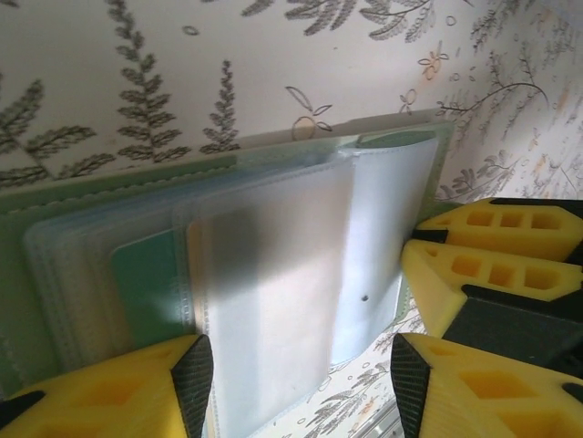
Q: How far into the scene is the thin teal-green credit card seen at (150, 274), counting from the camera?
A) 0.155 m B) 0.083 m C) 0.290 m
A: B)
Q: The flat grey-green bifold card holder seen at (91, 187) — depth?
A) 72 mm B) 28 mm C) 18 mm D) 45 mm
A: A)
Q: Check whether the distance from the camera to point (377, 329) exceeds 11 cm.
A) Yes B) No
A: A)
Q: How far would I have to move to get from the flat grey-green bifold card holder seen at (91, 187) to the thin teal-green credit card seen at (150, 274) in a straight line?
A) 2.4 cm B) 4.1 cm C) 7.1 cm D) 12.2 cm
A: A)
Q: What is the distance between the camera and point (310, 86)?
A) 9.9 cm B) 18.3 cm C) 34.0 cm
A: A)
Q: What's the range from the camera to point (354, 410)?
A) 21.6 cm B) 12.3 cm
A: A)
